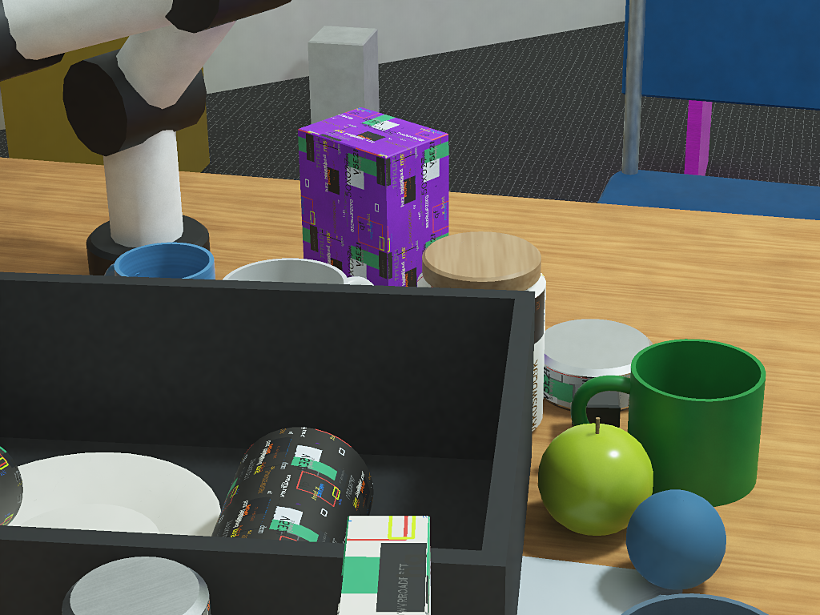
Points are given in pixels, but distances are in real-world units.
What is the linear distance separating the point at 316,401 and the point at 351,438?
0.034 m

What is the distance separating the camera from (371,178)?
3.761 feet

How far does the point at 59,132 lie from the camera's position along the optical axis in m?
3.994

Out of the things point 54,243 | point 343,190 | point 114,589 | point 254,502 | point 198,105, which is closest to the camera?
point 114,589

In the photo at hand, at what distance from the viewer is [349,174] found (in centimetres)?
116.1

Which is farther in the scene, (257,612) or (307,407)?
(307,407)

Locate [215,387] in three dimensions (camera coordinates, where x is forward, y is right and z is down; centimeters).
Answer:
(108.0, -12.7, 5.2)

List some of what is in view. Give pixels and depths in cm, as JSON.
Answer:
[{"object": "mug", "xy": [692, 428], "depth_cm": 100.9}]

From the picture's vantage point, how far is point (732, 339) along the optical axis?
1238 millimetres

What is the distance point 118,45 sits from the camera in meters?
3.858

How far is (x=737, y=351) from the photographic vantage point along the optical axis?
3.476 ft

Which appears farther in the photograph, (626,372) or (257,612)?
(626,372)

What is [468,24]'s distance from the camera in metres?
5.089

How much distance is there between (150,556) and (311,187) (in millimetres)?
456

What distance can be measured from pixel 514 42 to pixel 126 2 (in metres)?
4.080

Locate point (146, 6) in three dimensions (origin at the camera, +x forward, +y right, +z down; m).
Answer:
(1.168, -0.185, -0.212)

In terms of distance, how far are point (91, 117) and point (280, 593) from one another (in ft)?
1.926

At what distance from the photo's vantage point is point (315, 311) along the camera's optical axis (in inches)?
41.25
